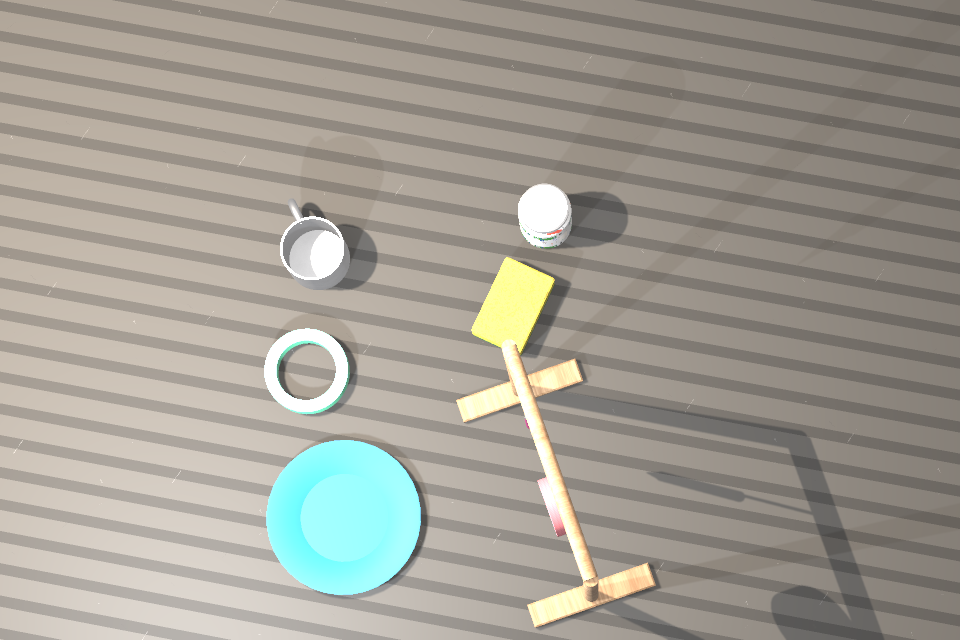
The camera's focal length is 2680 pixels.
Along the camera's viewing axis, the sponge at (513, 305) is 3.38 m out.
The mug at (314, 251) sits 3.43 m from the camera.
The picture puts the jar at (545, 216) at a depth of 3.31 m.
From where the picture was taken, the spot at (502, 319) is about 3.37 m away.
The z-distance from the camera to the spot at (395, 492) is 3.37 m.
